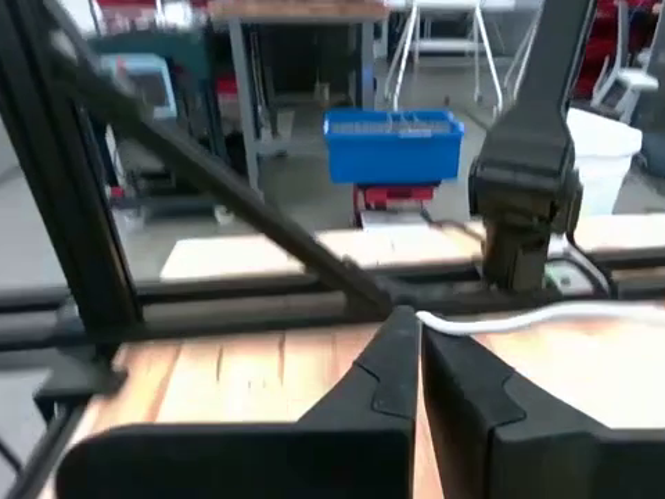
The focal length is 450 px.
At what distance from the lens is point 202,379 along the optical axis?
356 mm

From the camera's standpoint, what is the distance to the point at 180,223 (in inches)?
88.63

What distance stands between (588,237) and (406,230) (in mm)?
220

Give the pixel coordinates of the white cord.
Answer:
[571,309]

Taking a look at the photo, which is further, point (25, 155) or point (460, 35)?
point (460, 35)

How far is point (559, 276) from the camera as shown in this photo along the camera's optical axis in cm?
40.3

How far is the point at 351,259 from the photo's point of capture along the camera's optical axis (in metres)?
0.38

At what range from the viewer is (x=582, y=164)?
139.2 cm

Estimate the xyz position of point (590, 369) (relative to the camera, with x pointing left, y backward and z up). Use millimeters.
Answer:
(-204, -333, -95)

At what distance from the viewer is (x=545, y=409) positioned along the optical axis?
0.06 meters

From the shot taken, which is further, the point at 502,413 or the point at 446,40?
the point at 446,40

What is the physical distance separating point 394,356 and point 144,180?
2380 millimetres

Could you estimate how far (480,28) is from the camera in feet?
13.06

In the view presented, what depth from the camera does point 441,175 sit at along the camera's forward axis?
1781 mm

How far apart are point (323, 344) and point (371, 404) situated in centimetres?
32.6

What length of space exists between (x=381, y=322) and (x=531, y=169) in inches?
7.09

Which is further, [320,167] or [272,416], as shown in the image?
[320,167]

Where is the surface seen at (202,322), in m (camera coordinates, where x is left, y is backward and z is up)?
(0.109, -0.395, -0.062)
